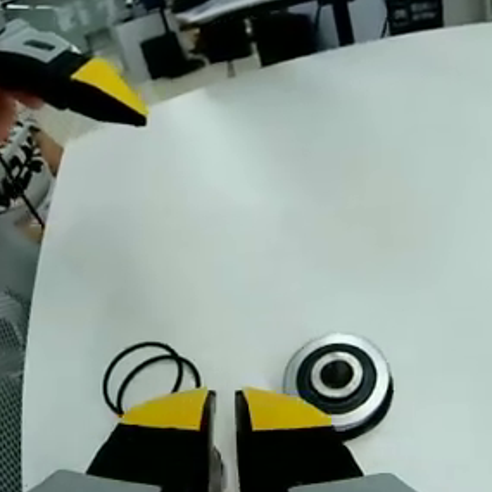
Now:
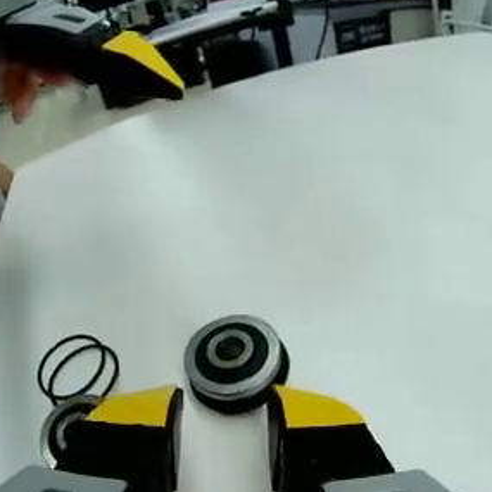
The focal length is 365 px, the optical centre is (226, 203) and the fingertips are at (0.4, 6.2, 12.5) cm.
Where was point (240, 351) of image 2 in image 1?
[348, 377]
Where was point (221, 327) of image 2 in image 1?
[325, 347]
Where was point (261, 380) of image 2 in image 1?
[368, 411]
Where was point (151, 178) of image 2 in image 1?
[209, 162]
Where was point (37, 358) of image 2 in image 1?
[100, 366]
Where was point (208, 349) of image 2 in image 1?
[311, 372]
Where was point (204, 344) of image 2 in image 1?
[307, 365]
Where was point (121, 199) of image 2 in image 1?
[180, 185]
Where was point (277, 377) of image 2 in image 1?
[384, 405]
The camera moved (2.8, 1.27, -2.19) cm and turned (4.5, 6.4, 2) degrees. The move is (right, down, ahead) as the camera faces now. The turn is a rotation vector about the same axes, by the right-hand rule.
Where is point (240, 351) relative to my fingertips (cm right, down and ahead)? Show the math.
Same point in image 1: (348, 377)
Lens distortion: too large to triangulate
Depth ≈ 14.1 cm
Right of the camera ≈ 0.6 cm
Down from the camera ≈ 6.0 cm
From the fingertips = (right, down, depth) - fingertips = (0.6, 6.0, 14.1) - (0.4, 6.2, 12.5) = (0.2, -0.2, 1.6) cm
Between the fingers? no
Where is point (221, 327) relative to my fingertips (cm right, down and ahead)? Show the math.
Same point in image 1: (325, 347)
Lens distortion: too large to triangulate
Depth ≈ 15.4 cm
Right of the camera ≈ -0.2 cm
Down from the camera ≈ 5.4 cm
From the fingertips = (right, down, depth) - fingertips = (-0.2, 5.4, 15.4) - (0.4, 6.2, 12.5) = (-0.6, -0.8, 2.9) cm
Between the fingers? no
